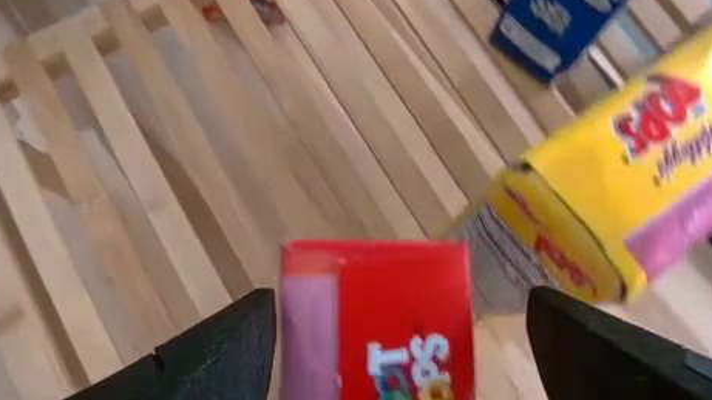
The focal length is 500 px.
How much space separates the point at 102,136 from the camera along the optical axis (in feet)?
0.826

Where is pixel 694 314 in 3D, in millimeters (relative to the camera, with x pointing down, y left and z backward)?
(92, -271, -394)

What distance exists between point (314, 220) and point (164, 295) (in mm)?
76

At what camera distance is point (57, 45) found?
0.260m

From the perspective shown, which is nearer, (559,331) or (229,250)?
(559,331)

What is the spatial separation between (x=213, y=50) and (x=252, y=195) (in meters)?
0.079

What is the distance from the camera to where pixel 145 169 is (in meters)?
0.242

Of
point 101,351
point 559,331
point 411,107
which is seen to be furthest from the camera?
point 411,107

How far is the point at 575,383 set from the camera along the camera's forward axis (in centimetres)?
8.5

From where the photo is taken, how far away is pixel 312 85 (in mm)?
256

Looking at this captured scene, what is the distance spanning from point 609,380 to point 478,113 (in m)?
0.190

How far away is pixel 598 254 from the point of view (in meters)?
0.111

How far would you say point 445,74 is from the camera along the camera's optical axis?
257 millimetres

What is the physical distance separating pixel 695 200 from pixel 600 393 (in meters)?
0.060

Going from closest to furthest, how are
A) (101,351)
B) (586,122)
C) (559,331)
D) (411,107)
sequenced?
(559,331)
(586,122)
(101,351)
(411,107)

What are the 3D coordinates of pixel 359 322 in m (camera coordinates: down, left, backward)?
(0.026, -0.001, -0.105)

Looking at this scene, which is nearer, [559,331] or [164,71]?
[559,331]

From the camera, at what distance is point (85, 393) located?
0.201ft

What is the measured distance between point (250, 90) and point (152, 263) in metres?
0.097

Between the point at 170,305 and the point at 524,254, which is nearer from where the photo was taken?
the point at 524,254

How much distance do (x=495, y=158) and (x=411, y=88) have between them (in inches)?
2.13

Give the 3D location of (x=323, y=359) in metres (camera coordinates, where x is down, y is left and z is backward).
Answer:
(0.033, 0.007, -0.103)

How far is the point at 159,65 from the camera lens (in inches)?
10.05
